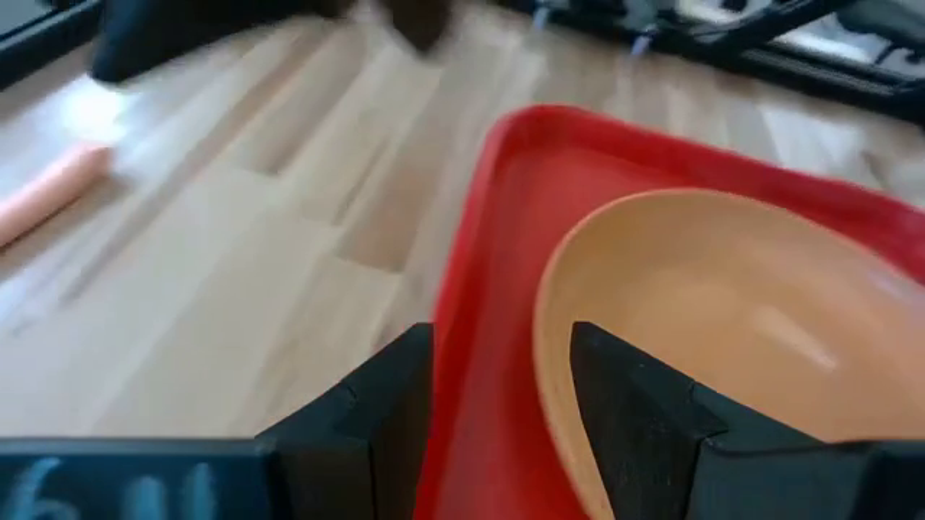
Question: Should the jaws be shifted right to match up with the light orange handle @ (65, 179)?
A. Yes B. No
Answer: B.

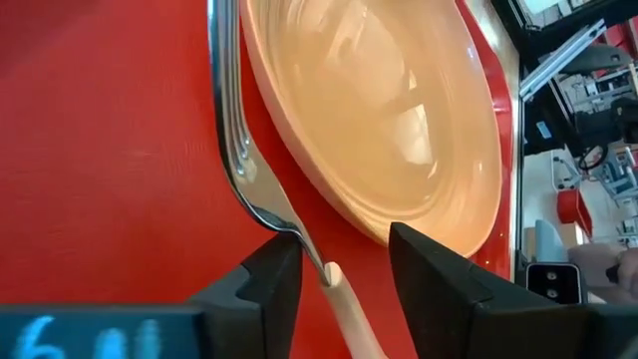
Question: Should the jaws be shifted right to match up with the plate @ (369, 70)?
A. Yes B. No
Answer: A.

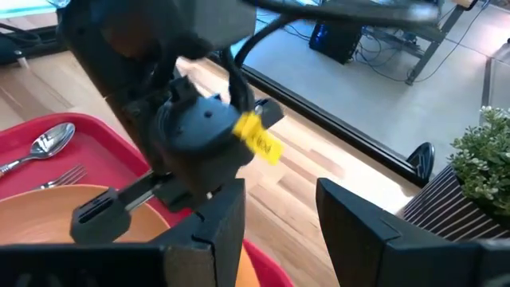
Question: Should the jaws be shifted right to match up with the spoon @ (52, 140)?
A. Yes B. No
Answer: B.

